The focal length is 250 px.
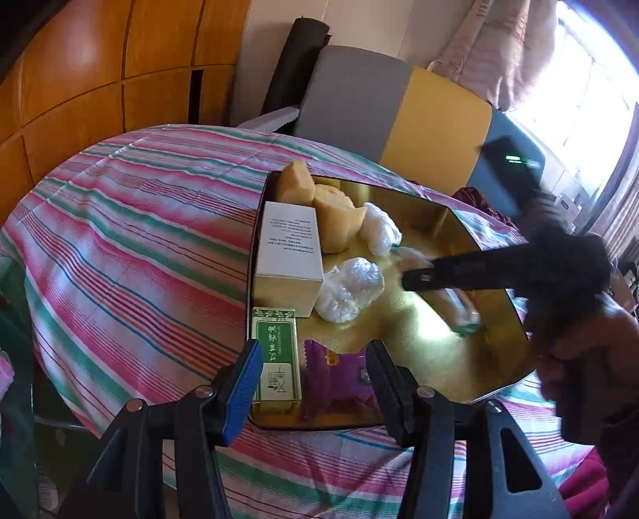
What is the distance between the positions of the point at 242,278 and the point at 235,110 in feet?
4.394

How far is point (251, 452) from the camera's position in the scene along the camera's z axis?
13.2 cm

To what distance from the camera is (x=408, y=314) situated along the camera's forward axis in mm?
242

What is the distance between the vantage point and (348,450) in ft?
0.474

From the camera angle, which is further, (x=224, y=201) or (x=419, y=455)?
(x=224, y=201)

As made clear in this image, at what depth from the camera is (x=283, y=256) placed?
0.599 ft

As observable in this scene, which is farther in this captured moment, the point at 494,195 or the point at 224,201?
the point at 494,195

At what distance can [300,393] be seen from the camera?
0.455 feet

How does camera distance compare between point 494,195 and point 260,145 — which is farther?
point 494,195

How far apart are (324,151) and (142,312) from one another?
441mm

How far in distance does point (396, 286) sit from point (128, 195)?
0.395m

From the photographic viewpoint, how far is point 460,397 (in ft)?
0.616

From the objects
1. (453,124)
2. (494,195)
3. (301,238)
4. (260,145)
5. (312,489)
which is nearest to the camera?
(312,489)

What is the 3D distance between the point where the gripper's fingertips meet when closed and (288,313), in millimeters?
49

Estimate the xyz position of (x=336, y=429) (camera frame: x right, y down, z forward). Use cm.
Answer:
(1.2, 8.1, 11.4)

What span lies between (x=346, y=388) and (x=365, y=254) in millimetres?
175

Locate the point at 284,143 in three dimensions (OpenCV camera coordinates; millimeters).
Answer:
(-60, -280, 450)

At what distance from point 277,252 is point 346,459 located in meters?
0.165

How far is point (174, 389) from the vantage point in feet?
0.481

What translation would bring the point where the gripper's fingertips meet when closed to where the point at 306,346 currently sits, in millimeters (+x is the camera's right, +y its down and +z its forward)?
(-5, 14, 41)

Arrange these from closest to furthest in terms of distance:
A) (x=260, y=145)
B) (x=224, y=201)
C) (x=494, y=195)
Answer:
(x=224, y=201)
(x=260, y=145)
(x=494, y=195)

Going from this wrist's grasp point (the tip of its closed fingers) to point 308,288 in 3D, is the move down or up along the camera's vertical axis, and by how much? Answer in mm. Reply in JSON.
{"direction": "up", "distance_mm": 27}

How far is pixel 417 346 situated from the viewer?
21.9cm

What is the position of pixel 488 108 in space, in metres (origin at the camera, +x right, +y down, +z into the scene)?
(0.719, -0.701, 0.626)

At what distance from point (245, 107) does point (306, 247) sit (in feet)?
4.378

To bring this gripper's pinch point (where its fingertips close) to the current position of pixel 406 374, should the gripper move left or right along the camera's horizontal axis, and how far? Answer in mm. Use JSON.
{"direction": "right", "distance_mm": 36}

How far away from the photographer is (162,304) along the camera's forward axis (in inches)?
7.42
